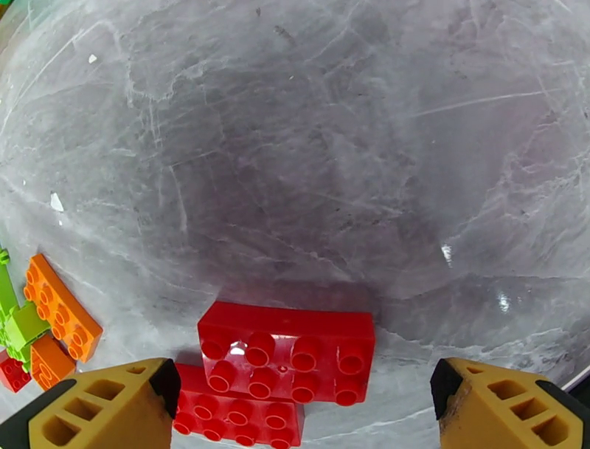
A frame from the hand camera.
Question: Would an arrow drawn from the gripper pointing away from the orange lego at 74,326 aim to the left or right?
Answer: right

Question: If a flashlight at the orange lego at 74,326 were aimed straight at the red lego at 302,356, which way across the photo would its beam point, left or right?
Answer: right

